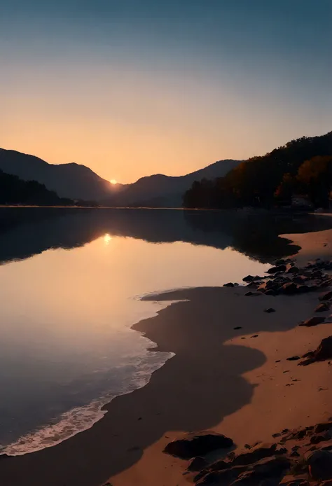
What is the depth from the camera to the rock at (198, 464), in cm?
709.4
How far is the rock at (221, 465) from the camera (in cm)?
684.8
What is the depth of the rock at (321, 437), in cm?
686.3
